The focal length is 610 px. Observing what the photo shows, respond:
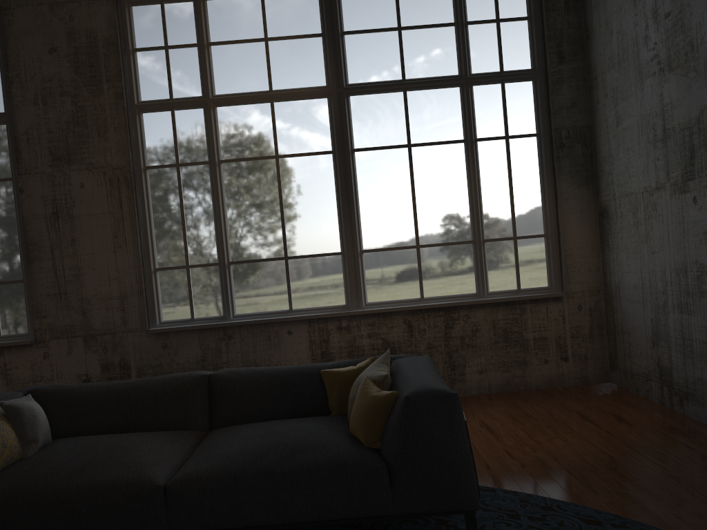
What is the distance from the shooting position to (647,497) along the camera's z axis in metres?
3.44

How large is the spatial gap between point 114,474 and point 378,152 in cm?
423

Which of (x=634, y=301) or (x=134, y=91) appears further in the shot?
(x=134, y=91)

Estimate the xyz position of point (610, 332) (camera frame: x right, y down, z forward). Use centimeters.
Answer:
(261, 48, 620)

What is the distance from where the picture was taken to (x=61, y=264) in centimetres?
616

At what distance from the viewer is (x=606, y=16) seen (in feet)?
18.7

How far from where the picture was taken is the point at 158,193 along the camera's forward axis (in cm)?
623

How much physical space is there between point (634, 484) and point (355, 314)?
10.3 ft

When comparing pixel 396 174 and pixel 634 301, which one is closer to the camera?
pixel 634 301

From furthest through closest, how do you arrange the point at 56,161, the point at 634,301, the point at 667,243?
the point at 56,161 → the point at 634,301 → the point at 667,243

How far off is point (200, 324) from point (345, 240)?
169 centimetres

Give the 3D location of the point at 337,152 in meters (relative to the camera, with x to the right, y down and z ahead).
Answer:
(-0.16, -1.34, 6.21)

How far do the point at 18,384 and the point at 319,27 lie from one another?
472cm

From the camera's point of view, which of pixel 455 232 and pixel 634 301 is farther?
pixel 455 232

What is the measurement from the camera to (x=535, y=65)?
6248 millimetres

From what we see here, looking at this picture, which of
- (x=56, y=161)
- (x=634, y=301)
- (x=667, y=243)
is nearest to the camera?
(x=667, y=243)

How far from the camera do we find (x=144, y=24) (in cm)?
617

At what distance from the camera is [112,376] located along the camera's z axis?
6203mm

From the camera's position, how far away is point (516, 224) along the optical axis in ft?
20.7

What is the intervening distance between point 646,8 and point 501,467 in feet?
12.6

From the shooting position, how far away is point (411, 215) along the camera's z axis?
629 centimetres

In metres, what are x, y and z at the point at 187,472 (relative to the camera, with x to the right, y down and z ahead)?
(-0.80, 0.91, 2.95)

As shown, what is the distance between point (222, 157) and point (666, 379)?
462 cm
